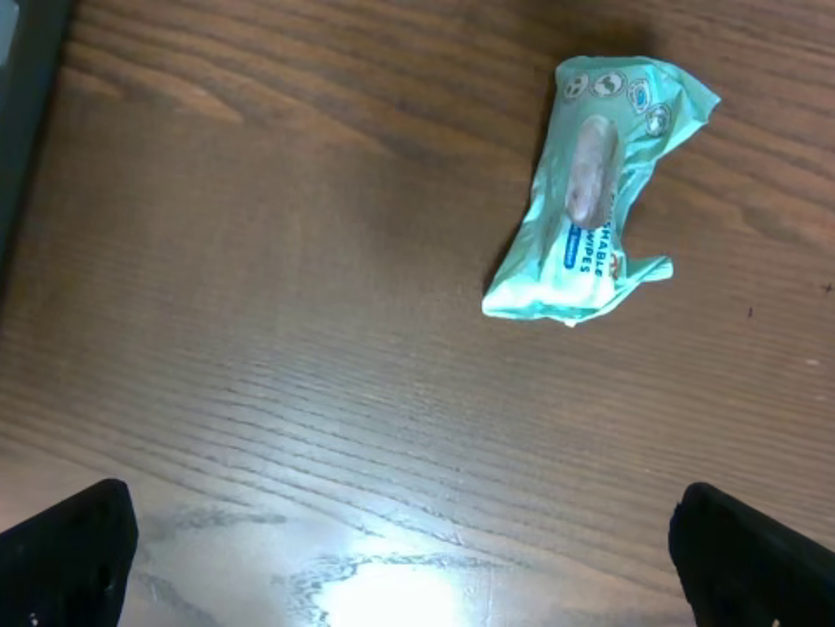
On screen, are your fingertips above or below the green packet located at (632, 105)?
Below
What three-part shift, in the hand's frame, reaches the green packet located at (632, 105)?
Right: 4 inches, up: 2 inches, forward: 7 inches
